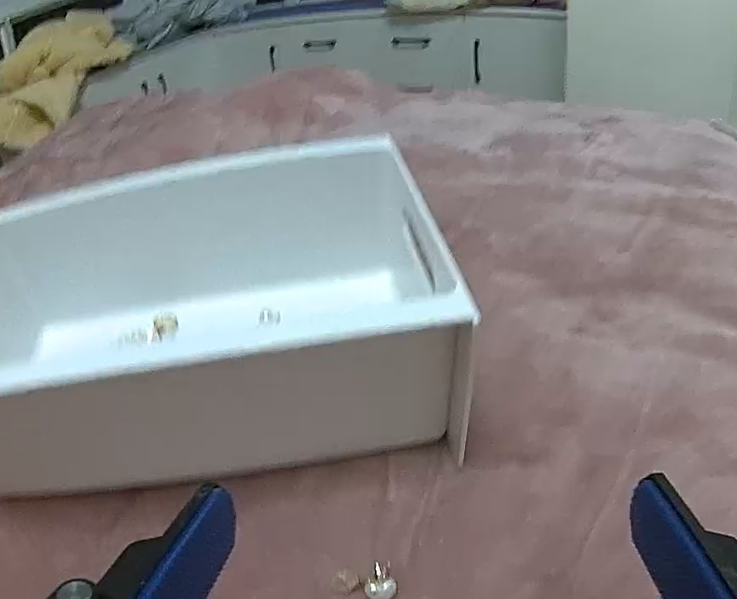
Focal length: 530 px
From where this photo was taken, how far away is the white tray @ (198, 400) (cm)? 20.7 cm
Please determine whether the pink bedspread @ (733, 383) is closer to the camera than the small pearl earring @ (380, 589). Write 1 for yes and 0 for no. 0
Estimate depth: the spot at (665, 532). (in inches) 3.2 in
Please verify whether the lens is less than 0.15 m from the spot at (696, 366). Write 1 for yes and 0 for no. 0
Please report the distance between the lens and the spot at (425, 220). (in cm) 25.2 cm
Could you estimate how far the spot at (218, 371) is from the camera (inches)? 7.8 in
